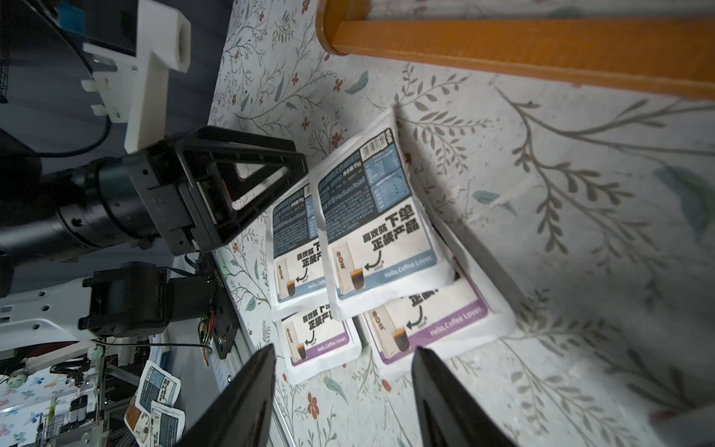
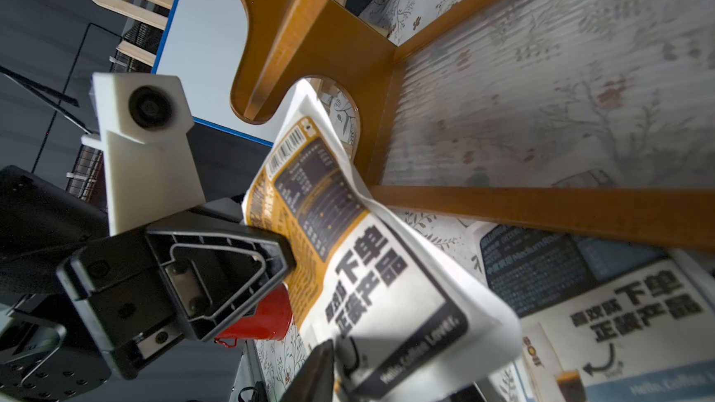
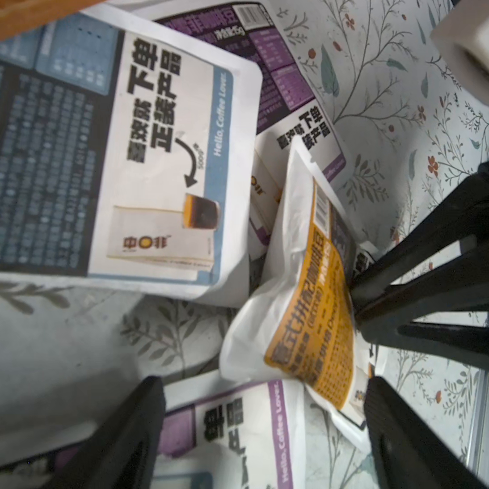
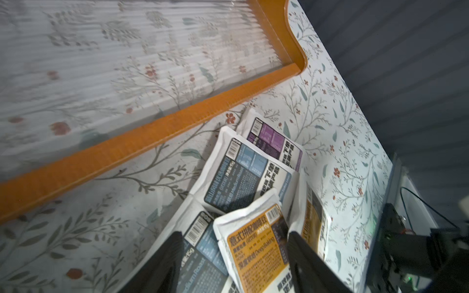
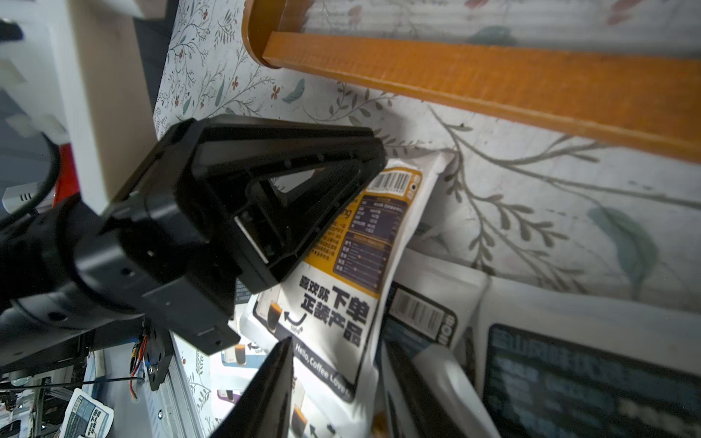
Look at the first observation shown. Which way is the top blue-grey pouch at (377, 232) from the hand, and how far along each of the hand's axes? Right 1.9 cm, then up 0.6 cm, then forward 8.4 cm
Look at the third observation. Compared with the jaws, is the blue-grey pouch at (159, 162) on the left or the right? Left
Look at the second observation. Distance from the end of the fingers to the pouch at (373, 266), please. 4.0 cm
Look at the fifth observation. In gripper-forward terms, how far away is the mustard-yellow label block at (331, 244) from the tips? 4.0 cm
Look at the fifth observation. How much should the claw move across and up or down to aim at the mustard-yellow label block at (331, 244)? Left 0.6 cm, then up 2.2 cm
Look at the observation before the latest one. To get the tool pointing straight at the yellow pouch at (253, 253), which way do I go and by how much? Right 2.0 cm, then down 7.5 cm
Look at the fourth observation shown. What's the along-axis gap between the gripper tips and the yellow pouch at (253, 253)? 3.8 cm
